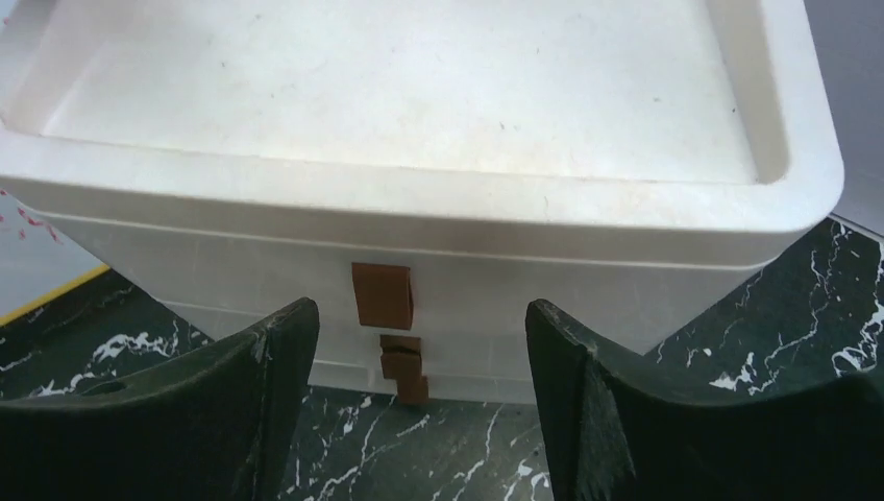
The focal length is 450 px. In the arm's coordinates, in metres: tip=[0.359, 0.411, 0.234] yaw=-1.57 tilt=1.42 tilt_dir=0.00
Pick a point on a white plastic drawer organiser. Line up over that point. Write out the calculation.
White plastic drawer organiser: at (569, 151)
Where the gripper would land: (437, 429)
Offset right in the picture ≈ 0.056 m
Offset up in the picture ≈ 0.056 m
Picture right, in the arm's axes = (cos(yaw), sin(yaw)) = (cos(-1.57), sin(-1.57)) = (0.001, -1.000)
Picture up, in the arm's axes = (-sin(yaw), cos(yaw)) = (1.000, 0.001)
Move = offset right * picture right + offset up * picture up = 0.056 * (0.001, -1.000) + 0.056 * (1.000, 0.001) = (0.056, -0.056) m
Target = tip + move = (0.359, 0.411) + (0.056, -0.056) = (0.415, 0.355) m
Distance to move = sqrt(0.056^2 + (-0.056)^2) = 0.079 m
Lined up before moving (within 0.02 m)? 0.079 >= 0.02, so no
